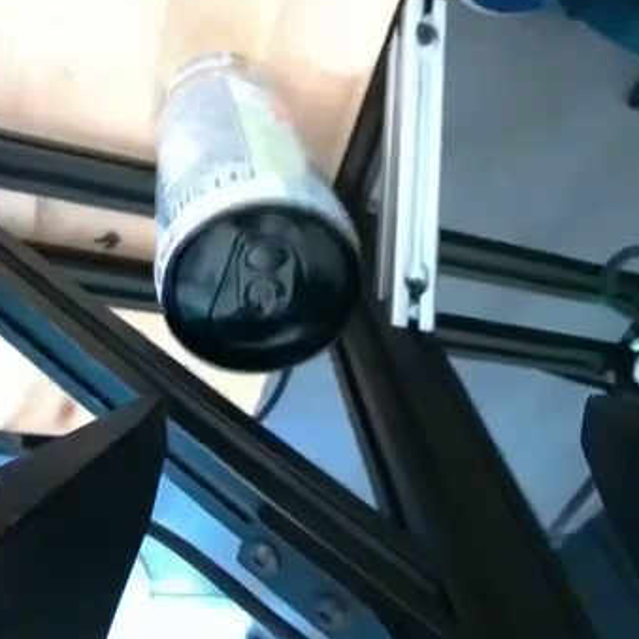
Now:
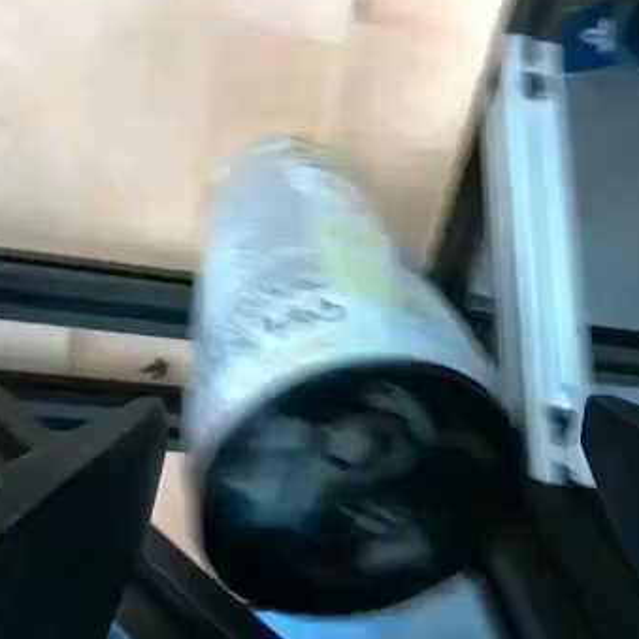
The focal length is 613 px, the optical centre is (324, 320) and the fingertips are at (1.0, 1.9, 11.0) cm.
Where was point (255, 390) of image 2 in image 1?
[203, 217]
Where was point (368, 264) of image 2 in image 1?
[284, 157]
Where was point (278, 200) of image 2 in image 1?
[221, 104]
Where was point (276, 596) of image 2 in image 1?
[211, 358]
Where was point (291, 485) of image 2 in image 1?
[220, 278]
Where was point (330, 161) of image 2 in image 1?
[262, 77]
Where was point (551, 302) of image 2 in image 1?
[420, 205]
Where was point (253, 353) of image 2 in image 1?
[202, 197]
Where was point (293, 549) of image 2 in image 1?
[220, 320]
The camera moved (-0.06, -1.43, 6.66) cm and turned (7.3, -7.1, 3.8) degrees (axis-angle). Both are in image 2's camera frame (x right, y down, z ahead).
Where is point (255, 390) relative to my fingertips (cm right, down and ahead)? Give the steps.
Same point in image 1: (203, 217)
Lens distortion: small
Without the rotation = (203, 217) rotated by (-7.3, 7.1, -3.8) degrees = (278, 303)
Disparity in y = 303 - 390 = -87 px
Pixels from centre = 303 - 320 = -17 px
Depth = (focal length * move down - pixels from centre * move ahead) / disparity = (613 * (-1.43) - (-17) * 6.66) / (-87) = (-876.59 - (-113.22)) / (-87) = -763.37 / (-87) = 8.8 cm
Right of the camera = (x - centre x) * depth / focal length = (255 - 324) * 8.8 / 613 = -1.0 cm
Down from the camera = (y - centre y) * depth / focal length = (390 - 320) * 8.8 / 613 = 1.0 cm
From the fingertips = (right, down, depth) - fingertips = (-1.0, 1.0, 8.8) - (1.0, 1.9, 11.0) = (-2.0, -0.9, -2.2) cm
Is that point where the fingertips would close? maybe
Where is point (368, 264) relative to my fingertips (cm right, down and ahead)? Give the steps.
Same point in image 1: (284, 157)
Lens distortion: small
Without the rotation = (284, 157) rotated by (-7.3, 7.1, -3.8) degrees = (352, 239)
Disparity in y = 239 - 264 = -25 px
Pixels from centre = 239 - 320 = -81 px
Depth = (focal length * move down - pixels from centre * move ahead) / disparity = (613 * (-1.43) - (-81) * 6.66) / (-25) = (-876.59 - (-539.46)) / (-25) = -337.13 / (-25) = 13.5 cm
Right of the camera = (x - centre x) * depth / focal length = (368 - 324) * 13.5 / 613 = 1.0 cm
Down from the camera = (y - centre y) * depth / focal length = (264 - 320) * 13.5 / 613 = -1.2 cm
From the fingertips = (right, down, depth) - fingertips = (1.0, -1.2, 13.5) - (1.0, 1.9, 11.0) = (0.0, -3.1, 2.5) cm
Is that point where the fingertips would close? no
